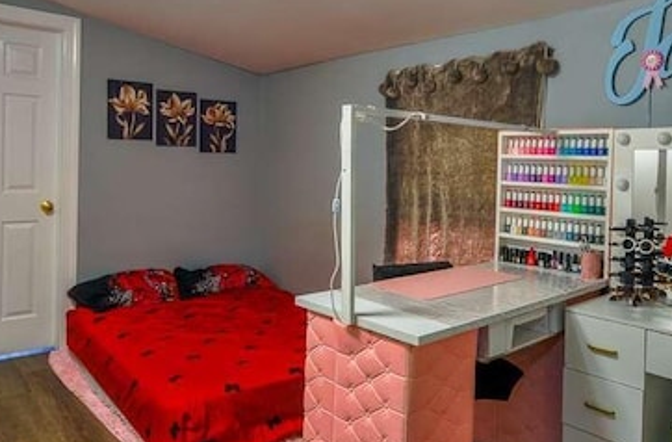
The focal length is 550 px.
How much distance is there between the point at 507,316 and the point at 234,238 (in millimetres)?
3125

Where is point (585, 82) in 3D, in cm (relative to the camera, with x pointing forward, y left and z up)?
(235, -113, 62)

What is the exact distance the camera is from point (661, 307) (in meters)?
1.96

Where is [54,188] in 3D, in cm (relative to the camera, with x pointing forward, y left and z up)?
(377, 180, 23)

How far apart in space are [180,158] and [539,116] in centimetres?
272

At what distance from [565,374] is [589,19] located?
1.51 meters

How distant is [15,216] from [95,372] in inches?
47.6

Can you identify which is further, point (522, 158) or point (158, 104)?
point (158, 104)

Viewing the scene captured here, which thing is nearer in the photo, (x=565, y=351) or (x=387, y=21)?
(x=565, y=351)

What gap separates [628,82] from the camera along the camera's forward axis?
2.19m

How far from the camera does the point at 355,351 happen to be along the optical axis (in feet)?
5.47

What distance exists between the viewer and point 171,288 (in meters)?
4.04

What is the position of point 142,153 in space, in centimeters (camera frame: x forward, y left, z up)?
(406, 136, 50)

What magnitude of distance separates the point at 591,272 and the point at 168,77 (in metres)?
3.21

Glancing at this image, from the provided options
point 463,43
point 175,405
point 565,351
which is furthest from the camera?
point 463,43

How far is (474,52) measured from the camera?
282 centimetres

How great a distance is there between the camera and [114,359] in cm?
297

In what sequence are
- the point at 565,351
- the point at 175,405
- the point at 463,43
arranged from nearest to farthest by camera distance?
1. the point at 565,351
2. the point at 175,405
3. the point at 463,43

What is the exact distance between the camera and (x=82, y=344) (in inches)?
134

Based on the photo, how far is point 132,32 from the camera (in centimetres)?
390

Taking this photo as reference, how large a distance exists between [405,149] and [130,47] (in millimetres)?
2094

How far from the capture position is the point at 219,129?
4.37 metres

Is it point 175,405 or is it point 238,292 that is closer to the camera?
point 175,405
